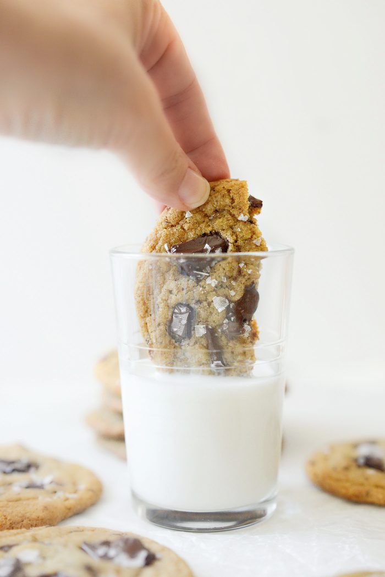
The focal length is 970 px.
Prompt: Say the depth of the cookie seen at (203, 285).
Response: about 351 millimetres

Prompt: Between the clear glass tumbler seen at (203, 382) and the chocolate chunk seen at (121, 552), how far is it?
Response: about 67 millimetres

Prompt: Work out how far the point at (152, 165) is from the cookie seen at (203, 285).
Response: about 48 millimetres

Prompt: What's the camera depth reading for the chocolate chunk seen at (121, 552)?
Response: about 337 millimetres

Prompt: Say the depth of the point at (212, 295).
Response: about 352 millimetres

